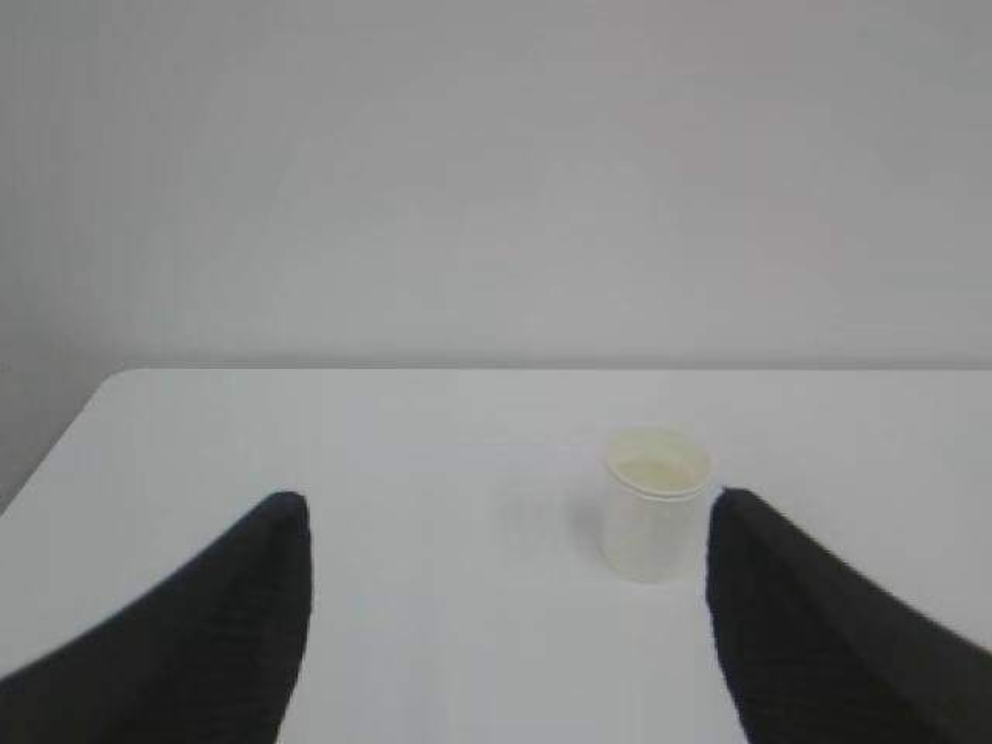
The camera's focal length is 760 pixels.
width of the cup seen at (659, 468) in scene - 5.6 cm.
the cup seen at (659, 468) end-to-end length - 10.4 cm.
the cup seen at (659, 468) depth from viewpoint - 52.5 cm.
